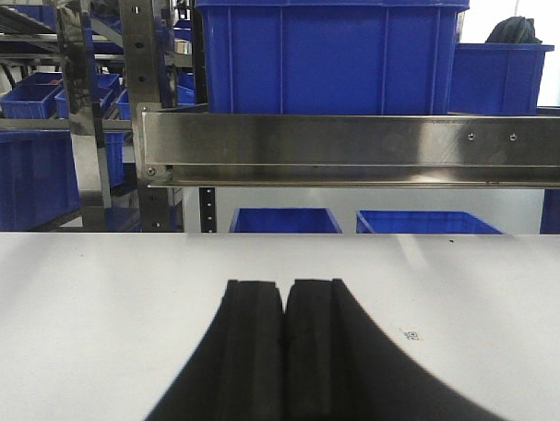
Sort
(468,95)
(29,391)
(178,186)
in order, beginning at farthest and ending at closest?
(468,95) > (178,186) > (29,391)

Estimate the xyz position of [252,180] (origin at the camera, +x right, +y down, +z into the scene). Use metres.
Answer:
(-0.039, -0.042, 0.635)

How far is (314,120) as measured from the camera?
23.58 inches

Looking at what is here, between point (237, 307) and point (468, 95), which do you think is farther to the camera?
point (468, 95)

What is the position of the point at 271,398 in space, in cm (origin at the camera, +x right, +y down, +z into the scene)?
(-0.1, 3.0, 7.6)

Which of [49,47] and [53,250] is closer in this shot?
[53,250]

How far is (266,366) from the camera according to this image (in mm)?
83

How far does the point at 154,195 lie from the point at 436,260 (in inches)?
18.30

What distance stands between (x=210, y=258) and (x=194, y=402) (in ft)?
1.71

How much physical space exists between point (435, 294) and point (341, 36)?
0.34m

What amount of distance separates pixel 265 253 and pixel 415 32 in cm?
34.8

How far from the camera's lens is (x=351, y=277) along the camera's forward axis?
0.56m

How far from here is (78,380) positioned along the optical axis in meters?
0.40

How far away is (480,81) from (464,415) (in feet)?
3.74

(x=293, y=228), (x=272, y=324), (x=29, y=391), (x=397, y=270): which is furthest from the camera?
(x=293, y=228)

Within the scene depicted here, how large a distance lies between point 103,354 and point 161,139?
0.29 metres

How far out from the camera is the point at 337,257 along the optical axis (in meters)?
0.60

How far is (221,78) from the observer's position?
598 mm

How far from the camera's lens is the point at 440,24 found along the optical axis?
58.2 cm

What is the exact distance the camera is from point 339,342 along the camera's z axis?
8.9 cm

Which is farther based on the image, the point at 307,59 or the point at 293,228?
the point at 293,228

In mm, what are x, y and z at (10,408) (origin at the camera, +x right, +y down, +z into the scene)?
(-210, 155, 366)

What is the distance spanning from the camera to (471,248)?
0.63 meters
